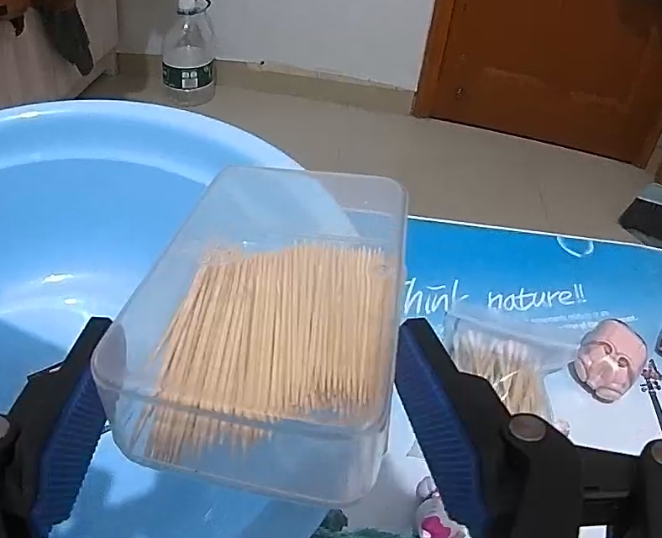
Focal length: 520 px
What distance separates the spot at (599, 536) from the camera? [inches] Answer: Roughly 8.3 inches
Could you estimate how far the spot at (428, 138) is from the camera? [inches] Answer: Roughly 59.1 inches
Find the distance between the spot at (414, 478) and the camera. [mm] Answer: Roughly 227 millimeters
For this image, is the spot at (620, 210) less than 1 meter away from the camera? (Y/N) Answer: N
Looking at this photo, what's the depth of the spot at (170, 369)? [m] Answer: Roughly 0.117 meters
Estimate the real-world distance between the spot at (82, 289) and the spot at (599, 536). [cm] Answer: Roughly 30.5 centimeters
